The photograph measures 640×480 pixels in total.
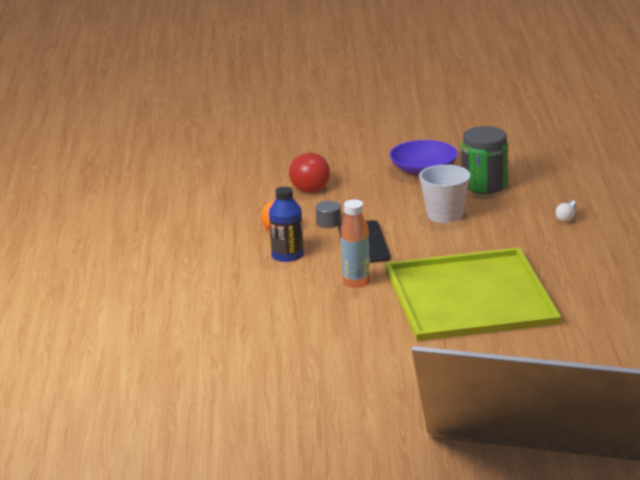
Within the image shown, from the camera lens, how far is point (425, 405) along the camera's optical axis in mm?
2563

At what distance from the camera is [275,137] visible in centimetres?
363.0

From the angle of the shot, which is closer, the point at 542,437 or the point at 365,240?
the point at 542,437

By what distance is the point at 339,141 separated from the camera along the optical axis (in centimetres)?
359.9

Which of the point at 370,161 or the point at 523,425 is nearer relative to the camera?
the point at 523,425

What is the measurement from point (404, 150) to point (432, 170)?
0.730ft

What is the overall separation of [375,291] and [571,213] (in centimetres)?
42.1

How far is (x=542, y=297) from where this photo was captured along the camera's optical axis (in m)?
2.972

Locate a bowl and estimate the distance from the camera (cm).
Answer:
[422,155], 349.6 cm

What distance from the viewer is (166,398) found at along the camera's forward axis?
2750 millimetres

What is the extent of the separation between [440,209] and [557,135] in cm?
45.4

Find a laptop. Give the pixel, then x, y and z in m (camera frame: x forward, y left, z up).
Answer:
(530,402), at (2.496, -0.289, -0.223)

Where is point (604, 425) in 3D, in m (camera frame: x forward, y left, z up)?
(2.498, -0.391, -0.255)

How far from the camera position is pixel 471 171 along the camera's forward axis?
131.32 inches

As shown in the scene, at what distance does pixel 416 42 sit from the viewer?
408.1 centimetres

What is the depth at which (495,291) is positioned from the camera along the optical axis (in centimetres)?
300.5

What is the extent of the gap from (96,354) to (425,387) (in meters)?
0.613

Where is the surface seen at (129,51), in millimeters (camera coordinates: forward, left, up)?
(4108, 431, 426)

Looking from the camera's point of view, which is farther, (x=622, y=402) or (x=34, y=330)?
(x=34, y=330)
